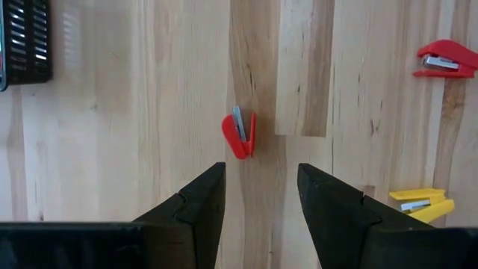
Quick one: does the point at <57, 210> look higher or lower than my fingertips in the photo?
Lower
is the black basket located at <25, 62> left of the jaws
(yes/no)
Yes
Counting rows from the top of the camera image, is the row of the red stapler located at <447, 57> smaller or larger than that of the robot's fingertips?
Smaller
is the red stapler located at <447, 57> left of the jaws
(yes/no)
No
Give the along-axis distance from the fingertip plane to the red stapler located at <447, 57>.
Around 8.9 centimeters
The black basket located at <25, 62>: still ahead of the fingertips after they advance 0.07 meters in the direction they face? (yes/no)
Yes
